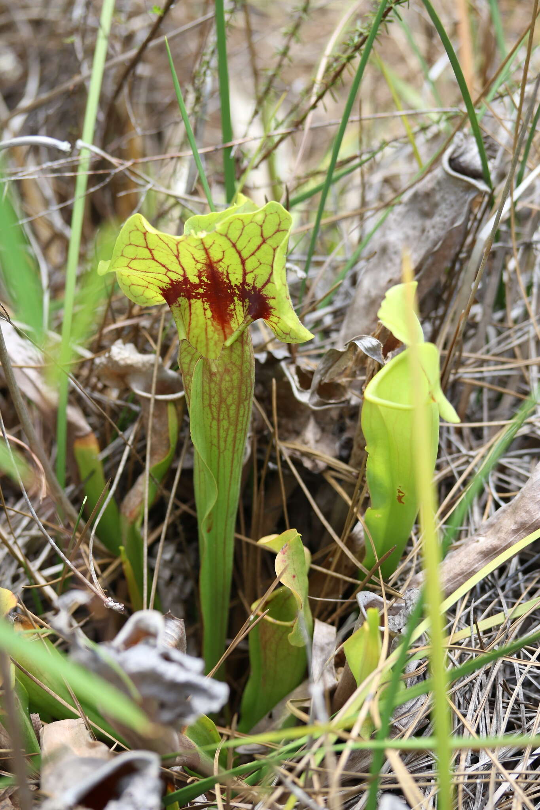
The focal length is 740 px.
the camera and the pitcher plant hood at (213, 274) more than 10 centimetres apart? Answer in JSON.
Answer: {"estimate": true}
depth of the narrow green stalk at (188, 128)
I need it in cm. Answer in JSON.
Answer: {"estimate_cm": 37.0}
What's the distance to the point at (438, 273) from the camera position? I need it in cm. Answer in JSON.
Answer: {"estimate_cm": 47.0}
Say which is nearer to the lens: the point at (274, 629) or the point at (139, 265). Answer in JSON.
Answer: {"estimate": "point at (139, 265)"}
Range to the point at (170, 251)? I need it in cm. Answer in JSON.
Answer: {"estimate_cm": 30.4}
